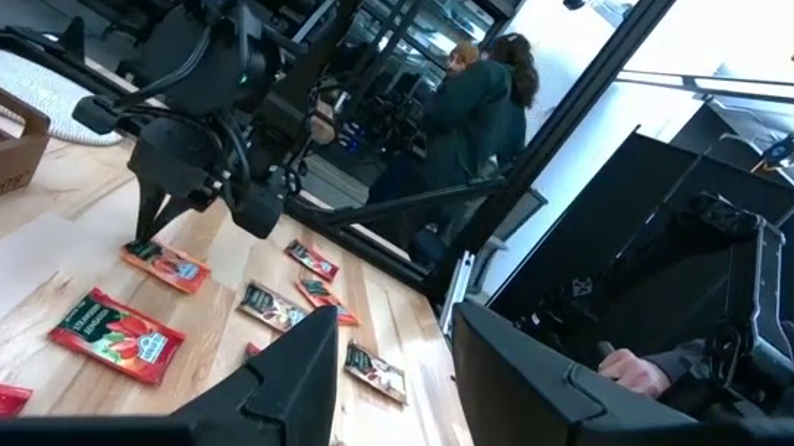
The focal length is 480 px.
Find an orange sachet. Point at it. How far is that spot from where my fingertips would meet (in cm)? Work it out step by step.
Where the fingertips would meet: at (399, 328), depth ≈ 11.0 cm
Orange sachet: at (170, 267), depth ≈ 43.9 cm
Ahead = object depth - fingertip depth = 43.9 - 11.0 = 32.9 cm
Right of the fingertips ≈ -18.1 cm
Down from the fingertips ≈ 0.1 cm
Distance = √(ahead² + right² + down²) = √(32.9² + (-18.1)² + 0.1²) = 37.6 cm
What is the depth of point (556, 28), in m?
3.50
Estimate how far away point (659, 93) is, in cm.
324.5
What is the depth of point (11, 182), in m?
0.39
